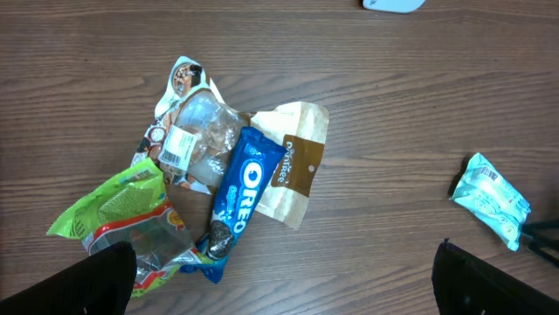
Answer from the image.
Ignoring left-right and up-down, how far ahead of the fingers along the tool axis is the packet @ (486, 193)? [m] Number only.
0.27
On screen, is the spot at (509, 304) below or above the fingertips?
below
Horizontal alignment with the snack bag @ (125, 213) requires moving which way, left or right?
left
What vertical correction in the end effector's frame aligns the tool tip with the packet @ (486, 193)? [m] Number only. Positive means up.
-0.15
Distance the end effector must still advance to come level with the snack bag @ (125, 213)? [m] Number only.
0.18
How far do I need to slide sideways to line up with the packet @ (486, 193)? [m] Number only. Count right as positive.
0.29
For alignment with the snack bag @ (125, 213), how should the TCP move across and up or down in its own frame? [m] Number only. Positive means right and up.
[-0.17, -0.12]
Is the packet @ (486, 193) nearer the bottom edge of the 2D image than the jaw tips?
no
